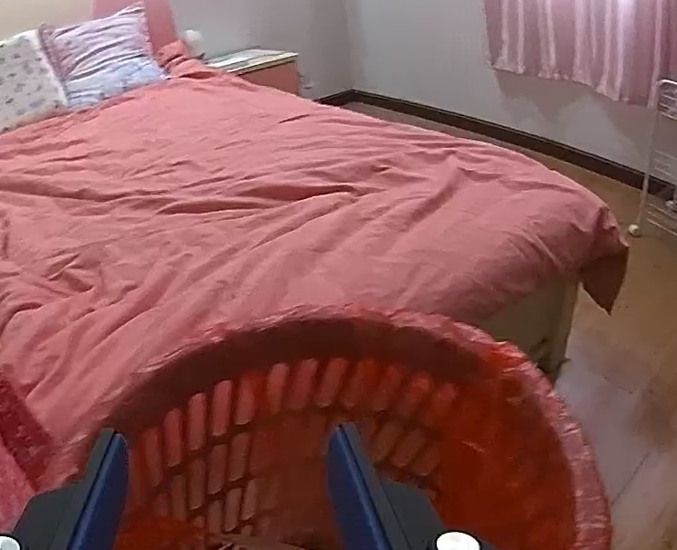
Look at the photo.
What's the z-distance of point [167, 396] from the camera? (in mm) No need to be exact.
315 millimetres
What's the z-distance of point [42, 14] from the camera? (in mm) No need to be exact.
1841 millimetres
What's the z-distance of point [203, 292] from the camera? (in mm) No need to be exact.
792 millimetres
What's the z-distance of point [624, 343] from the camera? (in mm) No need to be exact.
1362 millimetres
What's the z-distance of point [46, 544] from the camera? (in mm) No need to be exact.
72 millimetres
